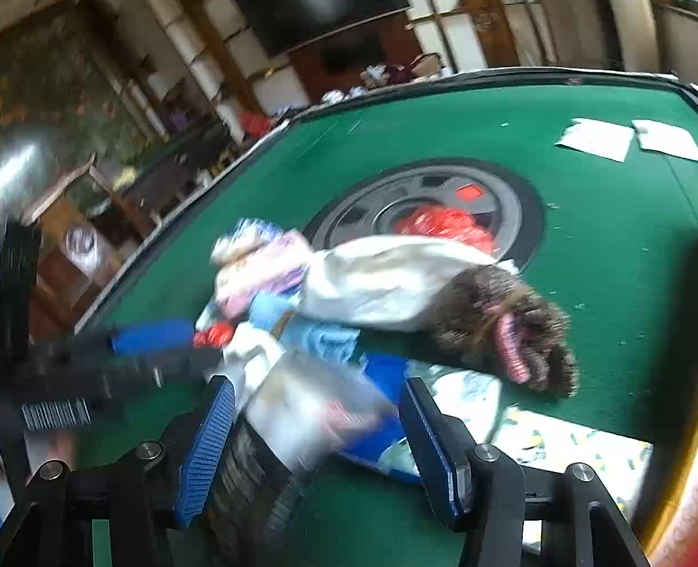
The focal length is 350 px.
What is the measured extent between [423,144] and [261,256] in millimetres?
257

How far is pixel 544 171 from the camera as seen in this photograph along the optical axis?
0.875 feet

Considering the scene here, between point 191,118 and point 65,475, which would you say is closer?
point 65,475

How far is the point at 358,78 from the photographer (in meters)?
2.311

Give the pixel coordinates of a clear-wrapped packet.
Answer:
(314, 412)

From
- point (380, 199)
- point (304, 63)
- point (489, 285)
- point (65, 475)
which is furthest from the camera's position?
point (304, 63)

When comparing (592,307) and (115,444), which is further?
(115,444)

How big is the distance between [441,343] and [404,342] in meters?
0.030

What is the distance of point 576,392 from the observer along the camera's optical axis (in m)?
0.136

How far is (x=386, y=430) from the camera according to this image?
0.486 ft

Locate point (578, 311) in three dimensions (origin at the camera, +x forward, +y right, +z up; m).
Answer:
(0.166, 0.131, -0.014)

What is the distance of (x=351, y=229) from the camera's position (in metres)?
0.309

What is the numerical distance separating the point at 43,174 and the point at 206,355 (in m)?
3.449

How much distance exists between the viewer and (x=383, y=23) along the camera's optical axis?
6.192 ft

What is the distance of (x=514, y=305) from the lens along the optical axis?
151 millimetres

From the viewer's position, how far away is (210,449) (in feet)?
0.271

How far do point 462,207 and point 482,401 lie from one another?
174 mm

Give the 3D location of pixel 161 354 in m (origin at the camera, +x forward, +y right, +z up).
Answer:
(0.145, -0.088, -0.033)
